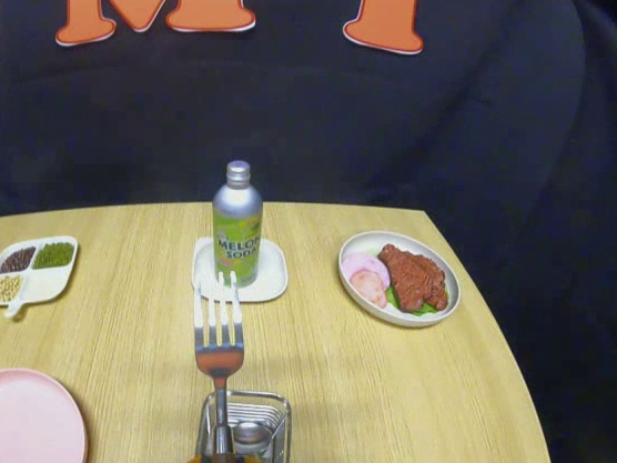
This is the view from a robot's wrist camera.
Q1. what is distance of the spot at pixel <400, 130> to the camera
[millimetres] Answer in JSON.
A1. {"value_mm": 674}

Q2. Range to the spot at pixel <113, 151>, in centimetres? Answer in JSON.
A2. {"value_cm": 64.4}

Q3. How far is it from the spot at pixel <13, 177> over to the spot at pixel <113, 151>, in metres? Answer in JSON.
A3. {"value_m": 0.288}

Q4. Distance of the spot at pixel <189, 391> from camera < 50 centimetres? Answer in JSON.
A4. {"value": true}

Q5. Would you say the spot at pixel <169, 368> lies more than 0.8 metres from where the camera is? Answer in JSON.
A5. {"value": false}

